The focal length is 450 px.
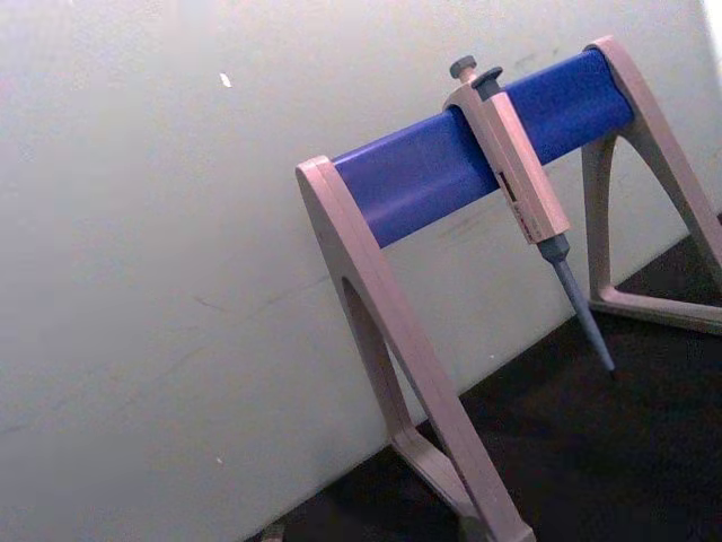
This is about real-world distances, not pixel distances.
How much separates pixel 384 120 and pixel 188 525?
0.384m

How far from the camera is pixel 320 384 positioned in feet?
1.290

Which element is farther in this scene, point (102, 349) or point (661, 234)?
point (661, 234)

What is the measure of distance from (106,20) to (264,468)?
0.368m

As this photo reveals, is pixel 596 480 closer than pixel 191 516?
Yes

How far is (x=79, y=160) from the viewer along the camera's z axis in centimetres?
30.7

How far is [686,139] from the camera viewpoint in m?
0.476

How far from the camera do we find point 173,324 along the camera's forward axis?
34.7 cm

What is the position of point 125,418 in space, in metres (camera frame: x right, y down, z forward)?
(-0.188, 0.122, 0.349)

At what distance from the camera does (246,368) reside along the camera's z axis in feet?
1.219

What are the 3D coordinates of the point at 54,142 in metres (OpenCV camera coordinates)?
(-0.210, -0.083, 0.300)

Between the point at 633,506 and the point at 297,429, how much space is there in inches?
10.37

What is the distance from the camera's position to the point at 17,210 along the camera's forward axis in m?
0.301

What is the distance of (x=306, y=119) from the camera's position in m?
0.351

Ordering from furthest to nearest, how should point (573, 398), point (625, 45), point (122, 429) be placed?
1. point (625, 45)
2. point (122, 429)
3. point (573, 398)

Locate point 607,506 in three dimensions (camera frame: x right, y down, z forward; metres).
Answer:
(0.122, 0.121, 0.219)

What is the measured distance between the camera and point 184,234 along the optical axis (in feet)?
1.109

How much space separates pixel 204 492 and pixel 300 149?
0.302 m

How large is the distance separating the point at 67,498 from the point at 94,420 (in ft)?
0.220

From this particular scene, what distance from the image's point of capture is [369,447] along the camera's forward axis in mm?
421

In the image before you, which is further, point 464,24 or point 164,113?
point 464,24

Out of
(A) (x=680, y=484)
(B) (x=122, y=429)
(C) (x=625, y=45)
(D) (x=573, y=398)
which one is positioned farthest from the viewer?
(C) (x=625, y=45)

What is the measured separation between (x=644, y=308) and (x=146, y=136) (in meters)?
0.392
